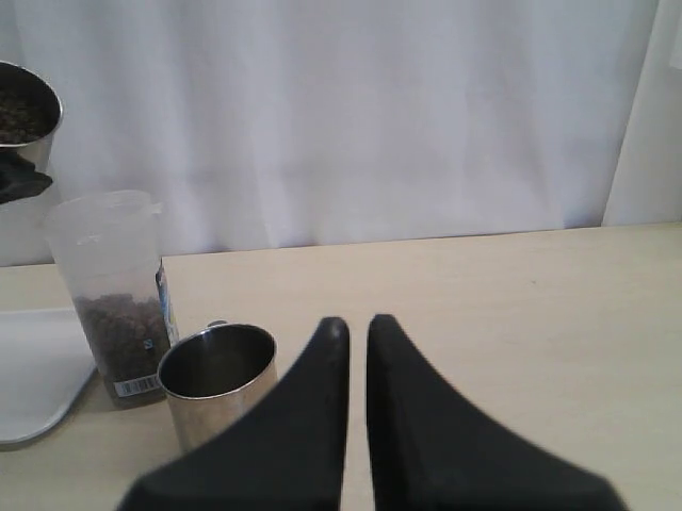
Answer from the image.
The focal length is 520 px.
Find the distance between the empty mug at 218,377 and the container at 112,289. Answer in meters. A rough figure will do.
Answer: roughly 0.11 meters
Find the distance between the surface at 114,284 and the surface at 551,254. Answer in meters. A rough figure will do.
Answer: roughly 0.50 meters
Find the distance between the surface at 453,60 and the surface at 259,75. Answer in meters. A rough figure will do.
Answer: roughly 0.23 meters
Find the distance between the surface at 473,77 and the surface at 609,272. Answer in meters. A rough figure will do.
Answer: roughly 0.27 meters
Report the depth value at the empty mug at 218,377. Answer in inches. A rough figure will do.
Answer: roughly 17 inches
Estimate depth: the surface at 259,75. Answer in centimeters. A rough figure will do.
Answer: roughly 62 centimeters
